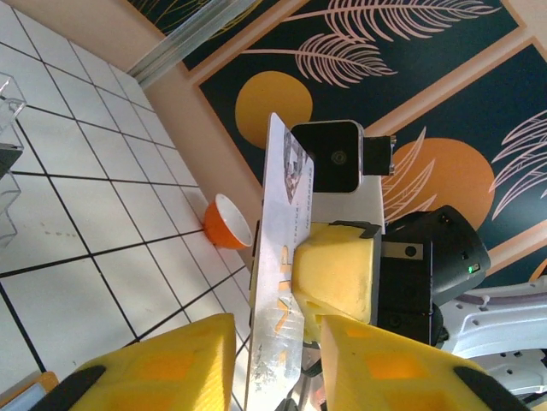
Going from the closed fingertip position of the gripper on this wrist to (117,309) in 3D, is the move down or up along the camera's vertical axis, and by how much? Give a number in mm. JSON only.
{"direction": "down", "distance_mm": 69}

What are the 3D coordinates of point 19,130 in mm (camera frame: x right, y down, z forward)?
(-273, -83, 361)

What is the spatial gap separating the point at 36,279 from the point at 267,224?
0.274 m

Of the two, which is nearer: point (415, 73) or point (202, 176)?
point (415, 73)

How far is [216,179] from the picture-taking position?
79.1 cm

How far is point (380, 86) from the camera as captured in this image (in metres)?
0.715

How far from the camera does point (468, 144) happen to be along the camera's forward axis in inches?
26.90

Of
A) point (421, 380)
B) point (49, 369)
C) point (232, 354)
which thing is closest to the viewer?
point (421, 380)

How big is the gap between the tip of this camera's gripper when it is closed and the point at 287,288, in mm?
21

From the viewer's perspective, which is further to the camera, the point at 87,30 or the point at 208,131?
the point at 208,131

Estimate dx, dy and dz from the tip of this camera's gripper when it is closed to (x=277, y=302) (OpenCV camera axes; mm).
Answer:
(0, -4, 13)

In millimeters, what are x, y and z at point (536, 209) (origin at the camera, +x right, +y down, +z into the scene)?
(524, 4, 663)

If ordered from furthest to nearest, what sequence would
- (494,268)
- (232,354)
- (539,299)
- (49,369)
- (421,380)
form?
1. (494,268)
2. (539,299)
3. (49,369)
4. (232,354)
5. (421,380)

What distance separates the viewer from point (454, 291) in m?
0.252

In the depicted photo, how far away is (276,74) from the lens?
766 millimetres

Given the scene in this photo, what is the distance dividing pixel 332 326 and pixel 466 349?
29.4 cm

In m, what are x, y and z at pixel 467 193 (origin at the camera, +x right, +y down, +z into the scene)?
(0.400, -0.029, 0.687)

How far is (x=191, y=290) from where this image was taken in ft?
1.590

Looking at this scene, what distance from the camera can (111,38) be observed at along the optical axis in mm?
676

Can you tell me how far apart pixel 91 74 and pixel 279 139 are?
0.617m

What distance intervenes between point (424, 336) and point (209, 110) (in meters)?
0.731

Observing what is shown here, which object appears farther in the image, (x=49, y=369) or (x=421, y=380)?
(x=49, y=369)

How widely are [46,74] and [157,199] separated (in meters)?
0.230

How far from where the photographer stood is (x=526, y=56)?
0.659 meters

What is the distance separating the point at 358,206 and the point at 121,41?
2.345 ft

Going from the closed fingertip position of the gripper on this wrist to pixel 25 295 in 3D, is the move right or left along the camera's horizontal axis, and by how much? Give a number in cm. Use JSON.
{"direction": "left", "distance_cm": 19.7}

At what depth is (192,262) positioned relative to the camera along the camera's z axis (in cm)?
53.3
